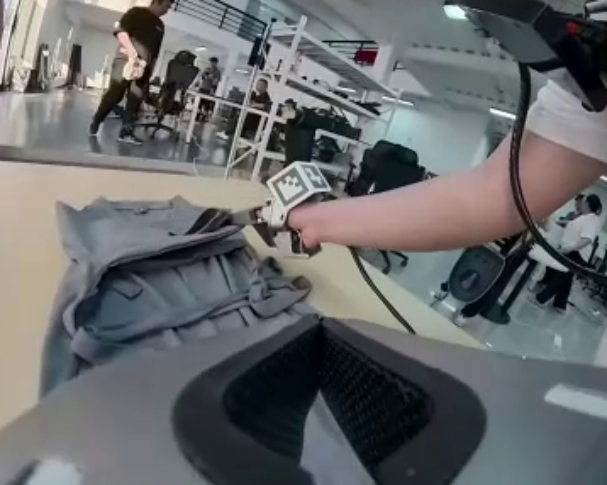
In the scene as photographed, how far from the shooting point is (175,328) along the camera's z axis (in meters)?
0.339

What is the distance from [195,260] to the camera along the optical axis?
1.546 ft

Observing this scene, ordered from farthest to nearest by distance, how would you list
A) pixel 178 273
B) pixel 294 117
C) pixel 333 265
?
pixel 294 117
pixel 333 265
pixel 178 273

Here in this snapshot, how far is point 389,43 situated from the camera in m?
3.013

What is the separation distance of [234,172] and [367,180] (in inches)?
62.50

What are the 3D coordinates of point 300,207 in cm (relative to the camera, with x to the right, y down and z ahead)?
(-0.4, -5.7, 41.8)

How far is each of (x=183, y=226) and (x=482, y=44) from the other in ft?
13.189

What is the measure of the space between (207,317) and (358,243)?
0.829 ft

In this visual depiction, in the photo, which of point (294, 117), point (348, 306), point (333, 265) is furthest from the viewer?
point (294, 117)

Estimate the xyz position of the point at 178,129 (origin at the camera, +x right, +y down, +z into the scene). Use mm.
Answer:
(-1978, -1699, 3519)

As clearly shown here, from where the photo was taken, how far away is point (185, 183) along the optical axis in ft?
2.660

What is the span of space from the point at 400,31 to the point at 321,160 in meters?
2.399

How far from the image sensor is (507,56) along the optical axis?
2268 mm

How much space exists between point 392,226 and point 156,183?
72.1 centimetres

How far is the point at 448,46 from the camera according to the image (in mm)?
2741

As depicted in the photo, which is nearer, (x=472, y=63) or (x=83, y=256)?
(x=83, y=256)

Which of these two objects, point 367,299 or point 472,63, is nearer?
point 367,299

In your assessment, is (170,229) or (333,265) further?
(333,265)

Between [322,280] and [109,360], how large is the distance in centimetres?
42.1

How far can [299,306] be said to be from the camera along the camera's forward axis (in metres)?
0.456

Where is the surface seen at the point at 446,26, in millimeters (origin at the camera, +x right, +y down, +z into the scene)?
(1829, -2652, 2222)

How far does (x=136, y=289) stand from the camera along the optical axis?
0.365 meters

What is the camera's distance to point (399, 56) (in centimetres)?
333.4
